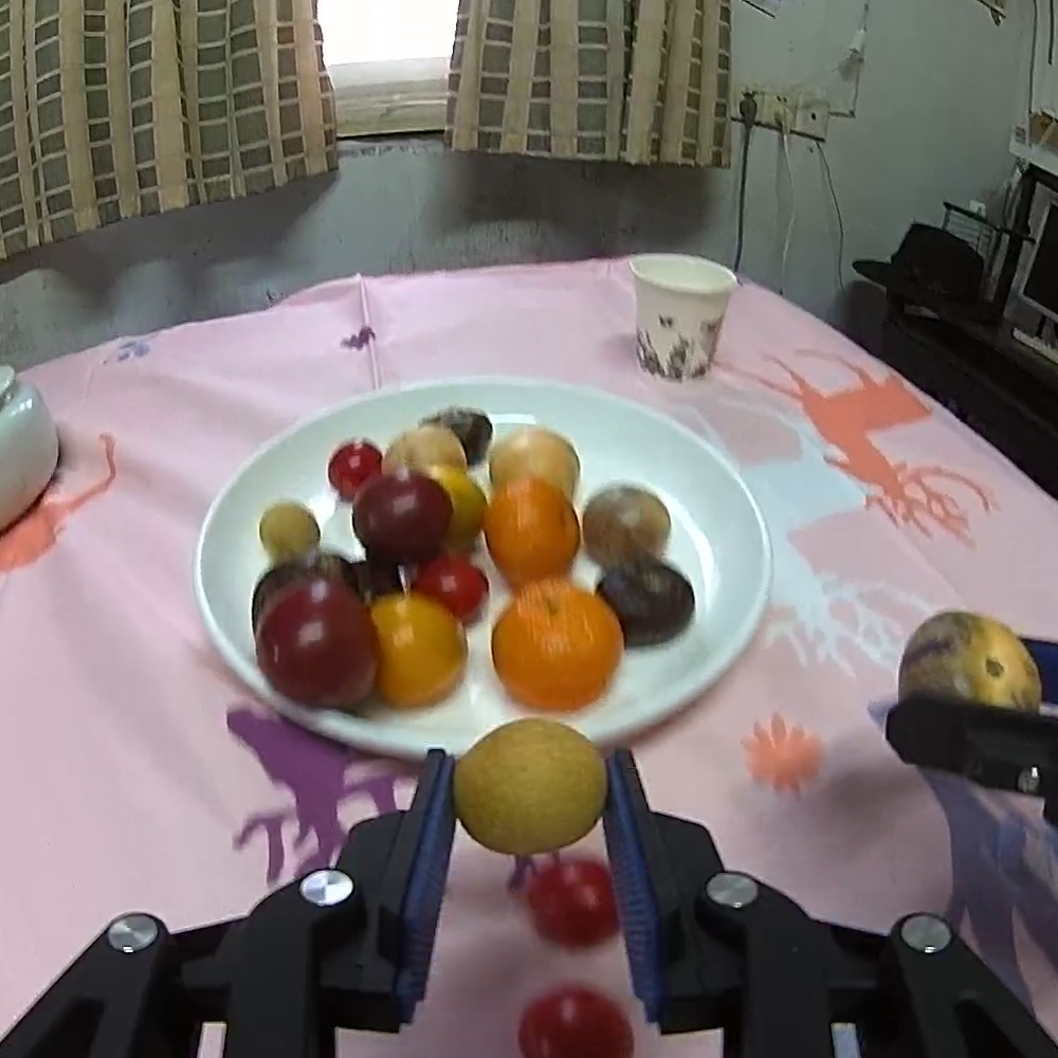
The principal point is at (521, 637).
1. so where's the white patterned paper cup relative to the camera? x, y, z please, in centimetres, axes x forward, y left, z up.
(38.3, -9.9, 18.4)
